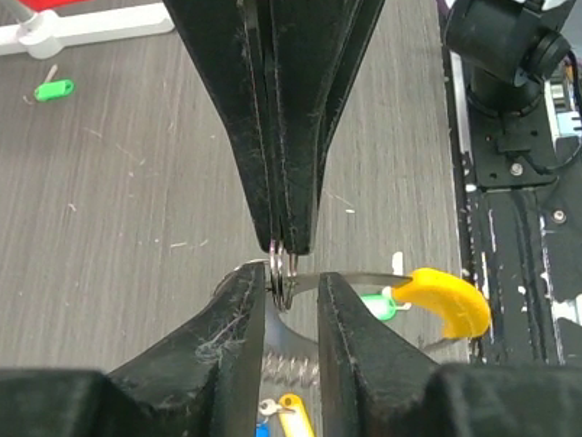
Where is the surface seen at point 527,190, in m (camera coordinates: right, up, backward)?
(0.209, 0.025, -0.497)

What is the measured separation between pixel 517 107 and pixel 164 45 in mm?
398

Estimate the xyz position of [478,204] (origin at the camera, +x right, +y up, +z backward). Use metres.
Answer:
(0.167, 0.012, -0.503)

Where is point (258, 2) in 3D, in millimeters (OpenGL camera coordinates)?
(-6, 41, -106)

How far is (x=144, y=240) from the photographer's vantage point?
56.7 centimetres

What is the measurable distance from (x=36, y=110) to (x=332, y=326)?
65.7 centimetres

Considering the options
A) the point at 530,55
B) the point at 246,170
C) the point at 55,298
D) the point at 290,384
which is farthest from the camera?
the point at 55,298

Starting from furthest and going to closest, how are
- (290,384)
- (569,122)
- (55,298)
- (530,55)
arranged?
(55,298) → (569,122) → (290,384) → (530,55)

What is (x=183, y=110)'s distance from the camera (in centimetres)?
61.9

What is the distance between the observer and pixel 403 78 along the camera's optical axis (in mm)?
572

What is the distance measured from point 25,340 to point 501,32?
50.7cm

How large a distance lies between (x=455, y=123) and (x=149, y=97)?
0.33 metres

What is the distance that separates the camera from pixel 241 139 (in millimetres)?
125

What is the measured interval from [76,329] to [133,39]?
34.6cm

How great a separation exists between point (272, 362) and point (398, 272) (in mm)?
134

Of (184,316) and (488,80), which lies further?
(184,316)

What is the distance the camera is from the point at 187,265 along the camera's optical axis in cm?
54.6

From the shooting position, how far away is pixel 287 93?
11.6 centimetres

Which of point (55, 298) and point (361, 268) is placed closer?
point (361, 268)

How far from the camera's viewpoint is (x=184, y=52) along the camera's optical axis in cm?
65.1

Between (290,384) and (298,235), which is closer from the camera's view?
(298,235)

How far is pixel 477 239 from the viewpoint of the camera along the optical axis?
49.1cm

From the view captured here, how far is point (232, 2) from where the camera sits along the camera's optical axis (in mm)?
103
